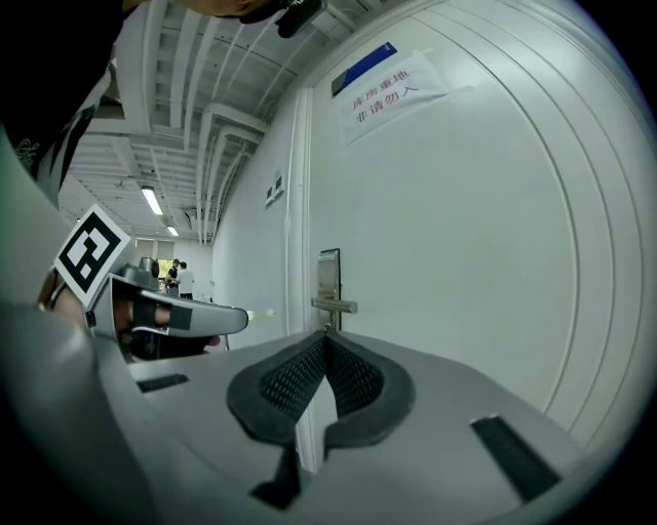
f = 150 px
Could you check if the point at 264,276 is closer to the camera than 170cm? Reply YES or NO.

YES

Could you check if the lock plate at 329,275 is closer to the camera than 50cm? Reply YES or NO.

YES

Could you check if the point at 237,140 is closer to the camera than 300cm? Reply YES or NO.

YES

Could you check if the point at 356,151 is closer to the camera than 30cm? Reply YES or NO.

NO

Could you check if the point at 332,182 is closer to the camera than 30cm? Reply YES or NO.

NO

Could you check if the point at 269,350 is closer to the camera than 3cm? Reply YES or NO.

NO

